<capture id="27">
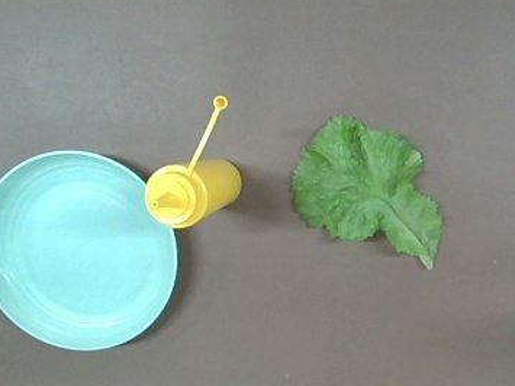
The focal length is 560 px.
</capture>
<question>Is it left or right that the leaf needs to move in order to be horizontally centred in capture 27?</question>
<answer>left</answer>
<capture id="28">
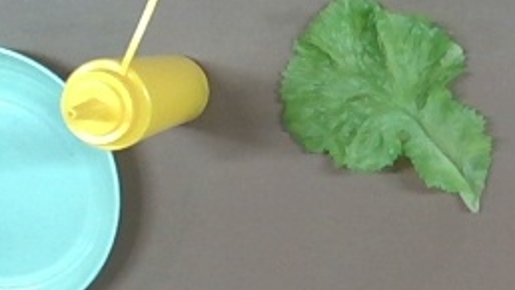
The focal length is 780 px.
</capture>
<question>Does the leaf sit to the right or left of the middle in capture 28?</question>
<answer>right</answer>
